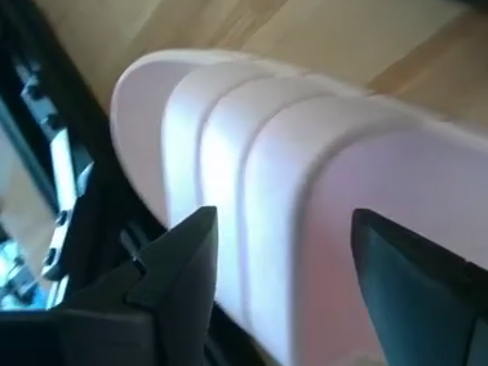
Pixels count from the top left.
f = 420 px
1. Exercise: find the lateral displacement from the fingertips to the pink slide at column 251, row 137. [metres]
0.009 m left.
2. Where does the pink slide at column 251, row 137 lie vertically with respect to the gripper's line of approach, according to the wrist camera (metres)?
0.019 m up.
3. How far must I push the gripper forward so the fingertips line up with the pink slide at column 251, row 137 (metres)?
Roughly 0.017 m.
